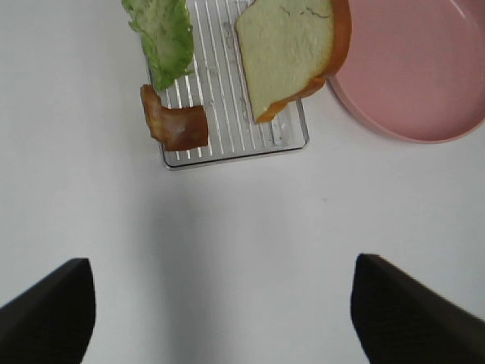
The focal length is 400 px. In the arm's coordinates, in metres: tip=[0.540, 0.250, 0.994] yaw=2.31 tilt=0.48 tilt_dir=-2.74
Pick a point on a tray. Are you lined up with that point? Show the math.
Tray: pixel (215, 85)
Spot straight below the gripper: (168, 236)
Error right in the image ~ 0.045 m
Error up in the image ~ 0.150 m
Image right, in the arm's axes = (cos(yaw), sin(yaw)) = (cos(2.31), sin(2.31)) = (-0.674, 0.739)
Image up, in the arm's axes = (-sin(yaw), cos(yaw)) = (-0.739, -0.674)
Move = error right * image right + error up * image up = 0.045 * (-0.674, 0.739) + 0.150 * (-0.739, -0.674) = (-0.141, -0.068) m
Target = tip + move = (0.540, 0.250) + (-0.141, -0.068) = (0.399, 0.182) m
Distance to move = sqrt((-0.141)**2 + (-0.068)**2) = 0.157 m
Lined up (within 0.02 m)? 0.157 >= 0.02, so no
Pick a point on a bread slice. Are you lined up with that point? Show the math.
Bread slice: pixel (293, 40)
Spot straight below the gripper: (168, 236)
Error right in the image ~ 0.093 m
Error up in the image ~ 0.163 m
Image right, in the arm's axes = (cos(yaw), sin(yaw)) = (cos(2.31), sin(2.31)) = (-0.674, 0.739)
Image up, in the arm's axes = (-sin(yaw), cos(yaw)) = (-0.739, -0.674)
Move = error right * image right + error up * image up = 0.093 * (-0.674, 0.739) + 0.163 * (-0.739, -0.674) = (-0.183, -0.041) m
Target = tip + move = (0.540, 0.250) + (-0.183, -0.041) = (0.357, 0.209) m
Distance to move = sqrt((-0.183)**2 + (-0.041)**2) = 0.188 m
Lined up (within 0.02 m)? 0.188 >= 0.02, so no
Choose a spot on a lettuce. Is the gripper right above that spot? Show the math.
Lettuce: pixel (161, 20)
Spot straight below the gripper: (168, 236)
Error right in the image ~ -0.012 m
Error up in the image ~ 0.199 m
Image right, in the arm's axes = (cos(yaw), sin(yaw)) = (cos(2.31), sin(2.31)) = (-0.674, 0.739)
Image up, in the arm's axes = (-sin(yaw), cos(yaw)) = (-0.739, -0.674)
Move = error right * image right + error up * image up = -0.012 * (-0.674, 0.739) + 0.199 * (-0.739, -0.674) = (-0.139, -0.143) m
Target = tip + move = (0.540, 0.250) + (-0.139, -0.143) = (0.401, 0.107) m
Distance to move = sqrt((-0.139)**2 + (-0.143)**2) = 0.199 m
Lined up (within 0.02 m)? 0.199 >= 0.02, so no
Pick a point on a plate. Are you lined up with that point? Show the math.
Plate: pixel (409, 79)
Spot straight below the gripper: (168, 236)
Error right in the image ~ 0.256 m
Error up in the image ~ 0.169 m
Image right, in the arm's axes = (cos(yaw), sin(yaw)) = (cos(2.31), sin(2.31)) = (-0.674, 0.739)
Image up, in the arm's axes = (-sin(yaw), cos(yaw)) = (-0.739, -0.674)
Move = error right * image right + error up * image up = 0.256 * (-0.674, 0.739) + 0.169 * (-0.739, -0.674) = (-0.297, 0.075) m
Target = tip + move = (0.540, 0.250) + (-0.297, 0.075) = (0.243, 0.325) m
Distance to move = sqrt((-0.297)**2 + 0.075**2) = 0.306 m
Lined up (within 0.02 m)? 0.306 >= 0.02, so no
